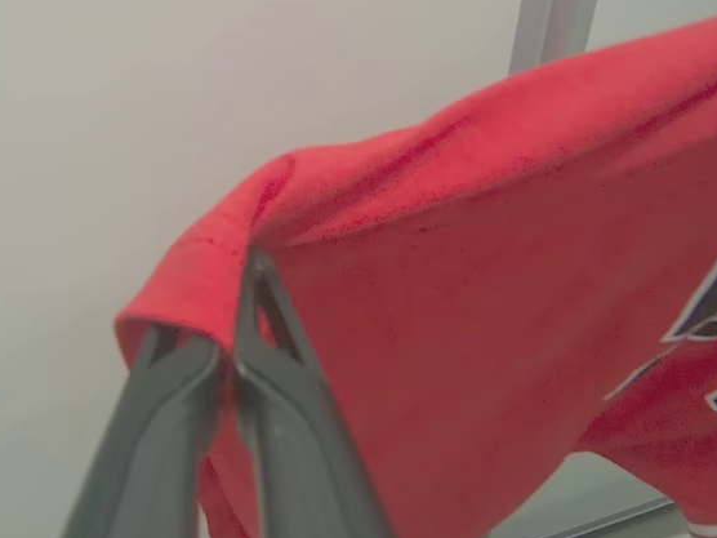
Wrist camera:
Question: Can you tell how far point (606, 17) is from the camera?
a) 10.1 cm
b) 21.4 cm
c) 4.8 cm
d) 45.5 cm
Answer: d)

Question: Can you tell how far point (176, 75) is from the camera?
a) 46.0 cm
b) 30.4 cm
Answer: b)

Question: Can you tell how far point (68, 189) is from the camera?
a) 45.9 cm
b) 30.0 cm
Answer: b)

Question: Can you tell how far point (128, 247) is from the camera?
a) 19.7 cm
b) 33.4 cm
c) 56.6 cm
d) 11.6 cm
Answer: b)

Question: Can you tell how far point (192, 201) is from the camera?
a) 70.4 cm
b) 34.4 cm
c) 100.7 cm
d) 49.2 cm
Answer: b)

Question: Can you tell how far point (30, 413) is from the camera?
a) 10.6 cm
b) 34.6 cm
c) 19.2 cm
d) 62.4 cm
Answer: b)

